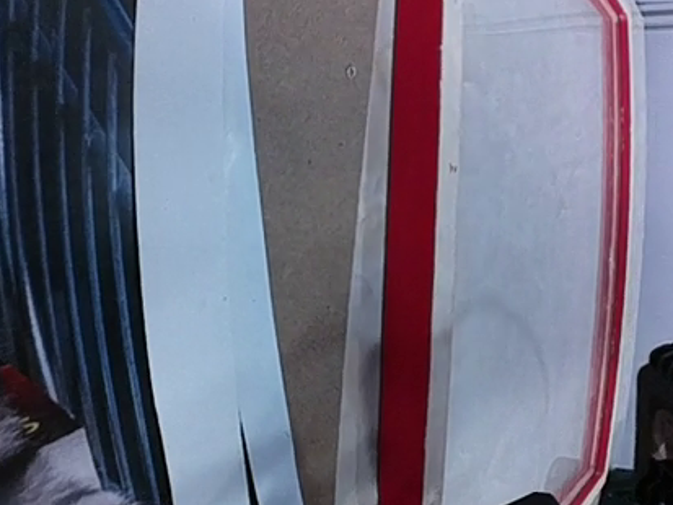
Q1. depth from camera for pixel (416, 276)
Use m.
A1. It's roughly 0.19 m from the lens.

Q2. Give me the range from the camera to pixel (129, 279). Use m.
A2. Approximately 0.12 m.

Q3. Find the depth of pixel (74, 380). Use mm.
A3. Roughly 114 mm from the viewpoint.

